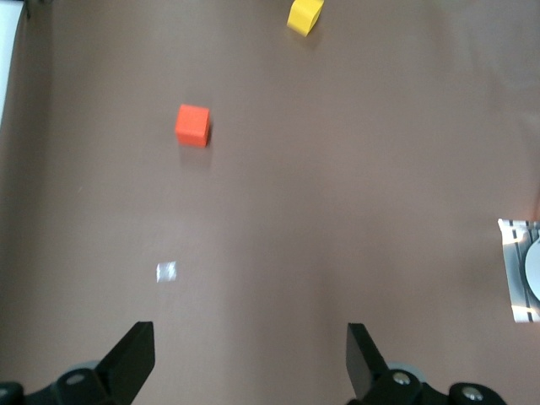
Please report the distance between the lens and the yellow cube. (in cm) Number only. 65.0
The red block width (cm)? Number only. 5.4
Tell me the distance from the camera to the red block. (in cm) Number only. 55.6
